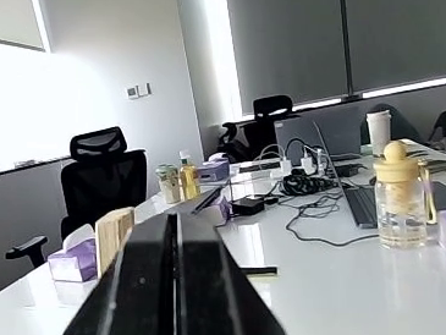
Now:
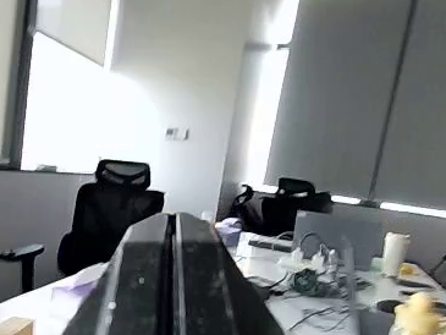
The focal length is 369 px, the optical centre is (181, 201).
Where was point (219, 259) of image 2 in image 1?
on the gripper
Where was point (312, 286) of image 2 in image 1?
[302, 185]
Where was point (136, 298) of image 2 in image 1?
on the gripper
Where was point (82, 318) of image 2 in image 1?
on the gripper
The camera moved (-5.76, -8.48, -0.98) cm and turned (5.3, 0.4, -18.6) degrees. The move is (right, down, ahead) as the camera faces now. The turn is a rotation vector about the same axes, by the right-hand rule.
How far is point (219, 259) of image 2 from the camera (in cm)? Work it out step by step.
Same point in image 1: it moves with the camera, so can't triangulate
Depth ≈ 7.3 cm
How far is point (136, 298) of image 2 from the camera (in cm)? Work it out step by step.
Same point in image 1: it moves with the camera, so can't triangulate
Depth ≈ 6.6 cm
